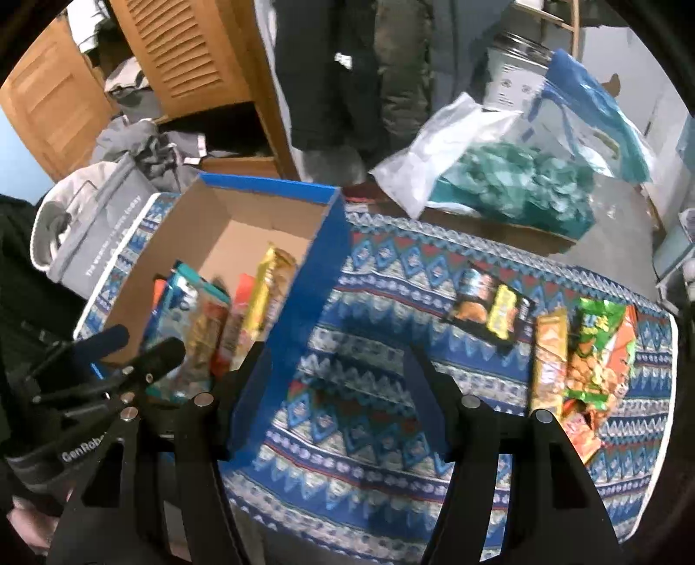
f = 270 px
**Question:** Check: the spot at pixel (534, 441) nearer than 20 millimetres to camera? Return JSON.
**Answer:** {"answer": false}

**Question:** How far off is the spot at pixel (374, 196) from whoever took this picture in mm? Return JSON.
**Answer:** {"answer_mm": 769}

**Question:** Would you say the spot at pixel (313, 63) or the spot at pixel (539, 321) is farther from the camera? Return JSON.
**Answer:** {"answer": "spot at pixel (313, 63)"}

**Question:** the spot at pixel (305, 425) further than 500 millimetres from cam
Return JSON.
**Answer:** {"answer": false}

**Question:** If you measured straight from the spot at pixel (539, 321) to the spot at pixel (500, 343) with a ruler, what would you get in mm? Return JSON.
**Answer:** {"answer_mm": 65}

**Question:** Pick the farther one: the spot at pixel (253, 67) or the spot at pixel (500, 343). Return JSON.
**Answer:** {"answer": "spot at pixel (253, 67)"}

